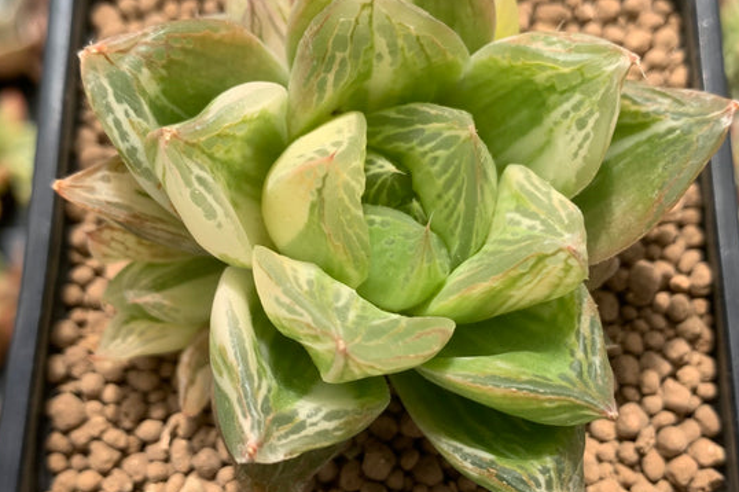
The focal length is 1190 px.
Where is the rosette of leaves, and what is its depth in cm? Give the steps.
Pixel: (382, 205)
Opposite edges: (85, 90), (591, 298)
Span in the image = sqrt((591 - 85)^2 + (298 - 90)^2) = 547 px
Actual span: about 5.6 cm
Depth = focal length * actual span / span in the image = 1190 * 5.6 / 547 = 12.2 cm
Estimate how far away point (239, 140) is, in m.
0.120
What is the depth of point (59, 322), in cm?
15.1
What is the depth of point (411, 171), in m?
0.124
